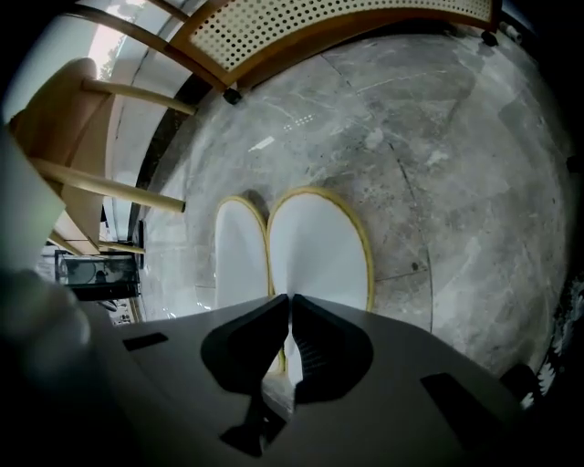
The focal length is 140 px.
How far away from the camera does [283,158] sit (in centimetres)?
14.5

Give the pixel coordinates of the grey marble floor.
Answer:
(437, 136)
